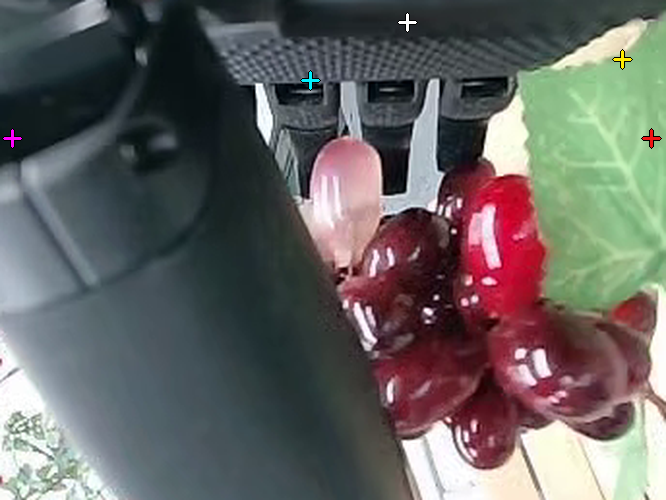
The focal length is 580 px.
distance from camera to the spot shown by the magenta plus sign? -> 3.2 in
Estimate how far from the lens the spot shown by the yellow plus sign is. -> 6.2 in
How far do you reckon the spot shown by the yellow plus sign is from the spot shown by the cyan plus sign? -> 3.7 in
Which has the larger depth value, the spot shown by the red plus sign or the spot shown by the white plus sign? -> the spot shown by the red plus sign
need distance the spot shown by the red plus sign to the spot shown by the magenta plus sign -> 5.9 in
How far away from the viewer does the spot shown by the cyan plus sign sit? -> 4.4 in
